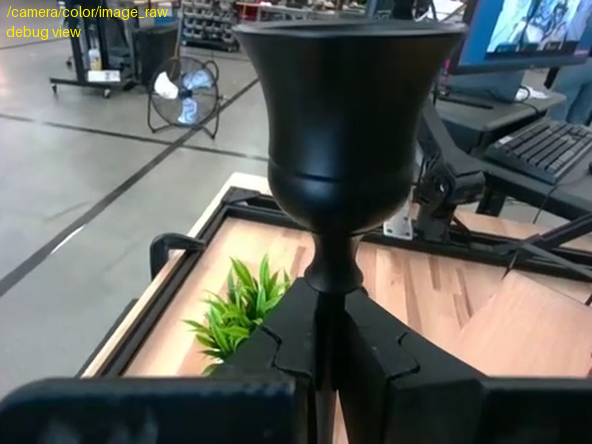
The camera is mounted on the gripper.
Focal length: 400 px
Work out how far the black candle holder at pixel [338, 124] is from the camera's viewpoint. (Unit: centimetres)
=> about 8 centimeters
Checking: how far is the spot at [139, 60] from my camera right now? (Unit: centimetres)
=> about 417 centimeters
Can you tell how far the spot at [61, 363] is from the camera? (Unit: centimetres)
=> about 148 centimeters
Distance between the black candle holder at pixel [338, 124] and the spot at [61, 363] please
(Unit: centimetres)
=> about 176 centimeters
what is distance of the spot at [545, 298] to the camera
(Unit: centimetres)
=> about 40 centimeters
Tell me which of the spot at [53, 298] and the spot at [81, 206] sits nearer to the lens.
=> the spot at [53, 298]
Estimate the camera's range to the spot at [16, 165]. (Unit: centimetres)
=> about 272 centimeters
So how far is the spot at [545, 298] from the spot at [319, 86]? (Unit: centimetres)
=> about 43 centimeters
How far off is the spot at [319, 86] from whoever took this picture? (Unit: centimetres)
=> about 7 centimeters
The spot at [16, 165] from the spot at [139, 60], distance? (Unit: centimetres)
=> about 198 centimeters
